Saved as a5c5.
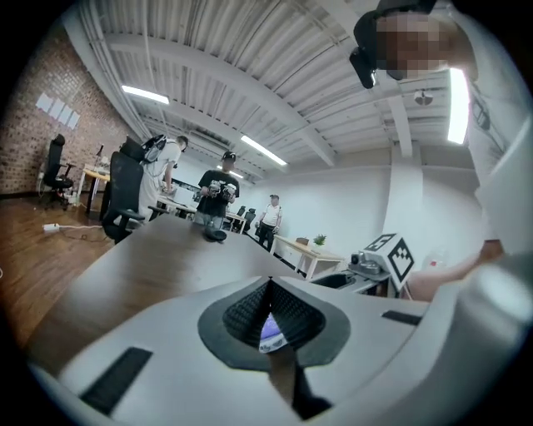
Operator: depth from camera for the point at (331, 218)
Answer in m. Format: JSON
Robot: {"result_m": 2.49}
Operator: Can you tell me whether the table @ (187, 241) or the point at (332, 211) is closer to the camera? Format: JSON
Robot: {"result": "table @ (187, 241)"}
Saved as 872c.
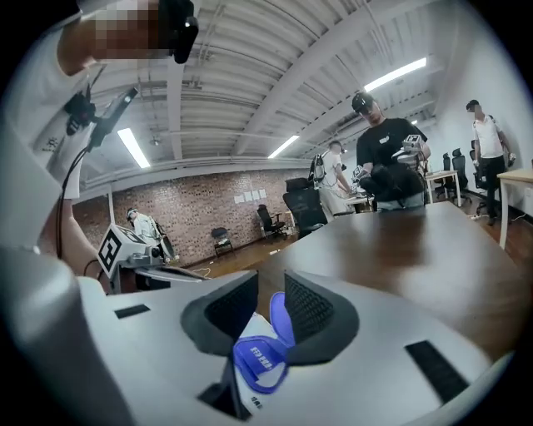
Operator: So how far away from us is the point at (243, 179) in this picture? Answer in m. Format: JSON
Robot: {"result_m": 4.01}
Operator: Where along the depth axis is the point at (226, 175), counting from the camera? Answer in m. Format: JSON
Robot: {"result_m": 3.72}
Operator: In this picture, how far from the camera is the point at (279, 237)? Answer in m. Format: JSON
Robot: {"result_m": 3.85}
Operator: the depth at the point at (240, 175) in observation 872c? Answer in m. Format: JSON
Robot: {"result_m": 3.97}
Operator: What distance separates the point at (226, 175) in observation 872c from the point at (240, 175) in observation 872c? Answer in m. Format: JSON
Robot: {"result_m": 0.47}
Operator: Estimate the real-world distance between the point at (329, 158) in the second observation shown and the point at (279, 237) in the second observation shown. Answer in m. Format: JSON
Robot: {"result_m": 2.77}
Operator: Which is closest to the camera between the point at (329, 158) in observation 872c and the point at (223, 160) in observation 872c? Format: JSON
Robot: {"result": "point at (329, 158) in observation 872c"}
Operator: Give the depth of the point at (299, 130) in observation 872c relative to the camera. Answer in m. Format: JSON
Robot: {"result_m": 3.33}
